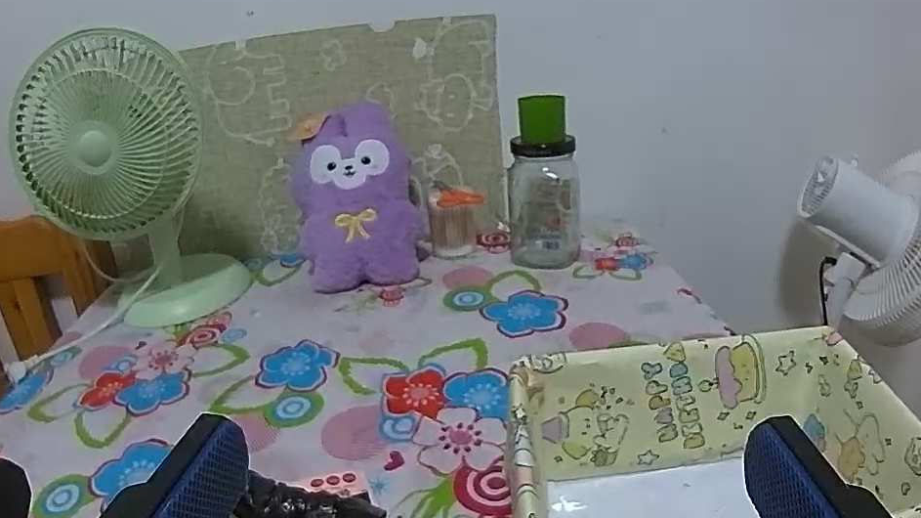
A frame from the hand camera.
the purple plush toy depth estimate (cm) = 63
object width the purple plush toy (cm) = 13
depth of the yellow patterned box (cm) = 32
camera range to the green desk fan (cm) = 47
